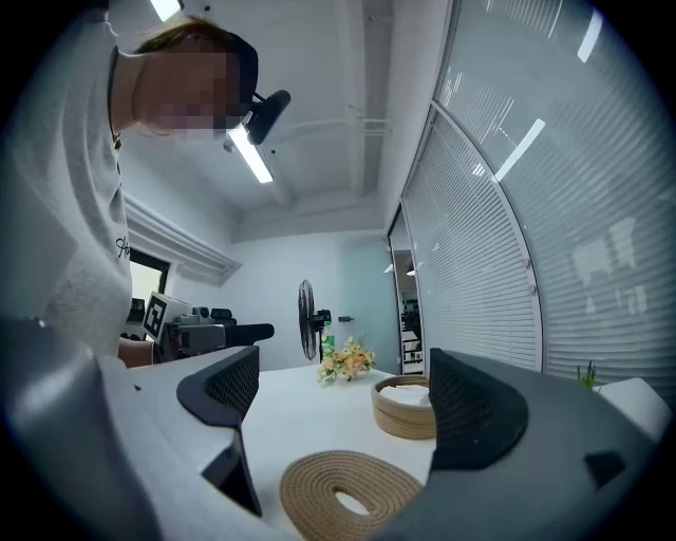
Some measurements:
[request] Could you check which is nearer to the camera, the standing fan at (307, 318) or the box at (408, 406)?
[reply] The box
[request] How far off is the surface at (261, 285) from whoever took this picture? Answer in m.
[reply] 2.52 meters
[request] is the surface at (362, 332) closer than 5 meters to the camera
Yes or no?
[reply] Yes
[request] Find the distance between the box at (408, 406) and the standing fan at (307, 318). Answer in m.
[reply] 1.29 meters
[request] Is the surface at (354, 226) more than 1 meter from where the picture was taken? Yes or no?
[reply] Yes
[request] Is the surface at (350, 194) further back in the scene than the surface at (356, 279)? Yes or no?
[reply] Yes
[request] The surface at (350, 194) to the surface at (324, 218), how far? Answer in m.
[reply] 0.71 meters
